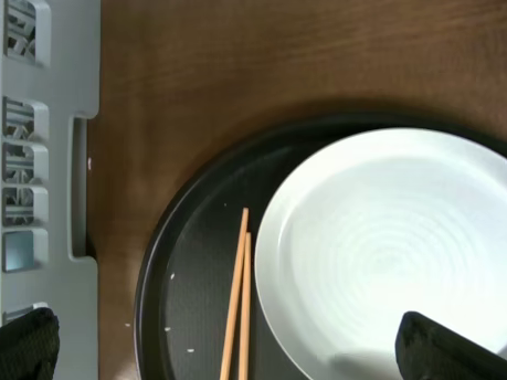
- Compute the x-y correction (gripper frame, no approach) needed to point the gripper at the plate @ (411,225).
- In the gripper's frame, pointing the fingers straight at the plate @ (411,225) calls for a shift of 123 mm to the right and 44 mm down.
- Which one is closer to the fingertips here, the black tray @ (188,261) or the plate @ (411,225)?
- Of the two candidates, the black tray and the plate, the one nearest the TCP is the plate.
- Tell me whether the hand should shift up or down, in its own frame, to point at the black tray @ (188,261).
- In gripper coordinates, the vertical direction toward the black tray @ (188,261) is down.
